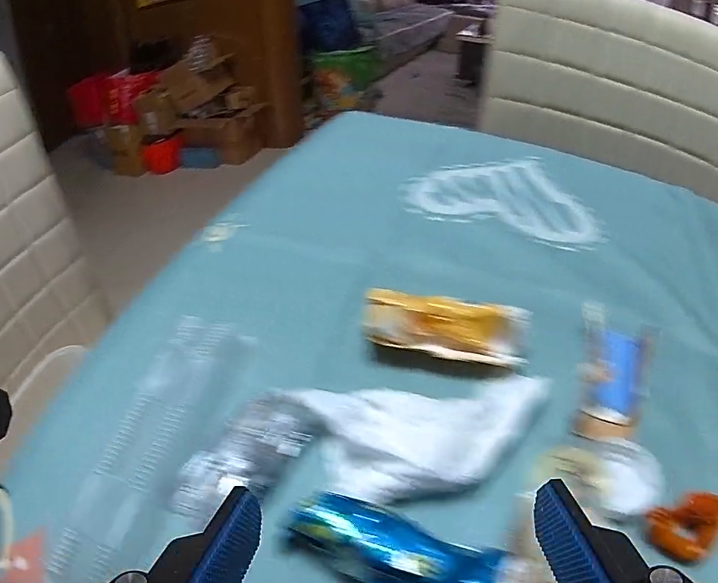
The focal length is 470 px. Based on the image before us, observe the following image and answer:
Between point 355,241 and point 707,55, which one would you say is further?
point 707,55

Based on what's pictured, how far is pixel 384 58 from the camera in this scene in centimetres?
305.2

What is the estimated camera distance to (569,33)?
1.586 ft

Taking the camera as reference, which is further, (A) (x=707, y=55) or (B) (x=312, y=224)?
(A) (x=707, y=55)

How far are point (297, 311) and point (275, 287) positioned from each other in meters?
0.029

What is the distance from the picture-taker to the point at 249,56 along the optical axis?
1997 millimetres

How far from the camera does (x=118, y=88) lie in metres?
1.956

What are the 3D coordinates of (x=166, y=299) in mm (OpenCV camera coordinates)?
(-131, 2, 299)

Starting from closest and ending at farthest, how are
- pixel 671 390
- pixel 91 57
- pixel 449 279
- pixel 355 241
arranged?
pixel 671 390 < pixel 449 279 < pixel 355 241 < pixel 91 57

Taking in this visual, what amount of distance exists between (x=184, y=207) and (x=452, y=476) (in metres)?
1.970

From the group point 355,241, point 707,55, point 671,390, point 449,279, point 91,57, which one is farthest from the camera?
point 91,57

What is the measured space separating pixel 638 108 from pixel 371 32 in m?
2.631

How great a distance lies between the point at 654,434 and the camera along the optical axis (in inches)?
8.05

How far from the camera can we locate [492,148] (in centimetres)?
45.8

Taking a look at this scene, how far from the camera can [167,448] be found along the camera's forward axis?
0.214 m

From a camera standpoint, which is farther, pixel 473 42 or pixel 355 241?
pixel 473 42

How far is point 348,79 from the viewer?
2406mm

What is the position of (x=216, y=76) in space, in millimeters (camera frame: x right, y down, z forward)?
(-685, -1046, 1993)

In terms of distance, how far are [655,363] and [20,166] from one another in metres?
0.659

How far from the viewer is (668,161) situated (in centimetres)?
50.9

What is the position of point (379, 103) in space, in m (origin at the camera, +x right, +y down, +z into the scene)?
(0.109, -1.198, 2.788)

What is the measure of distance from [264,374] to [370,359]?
5.8 cm

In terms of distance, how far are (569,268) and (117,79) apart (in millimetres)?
2396
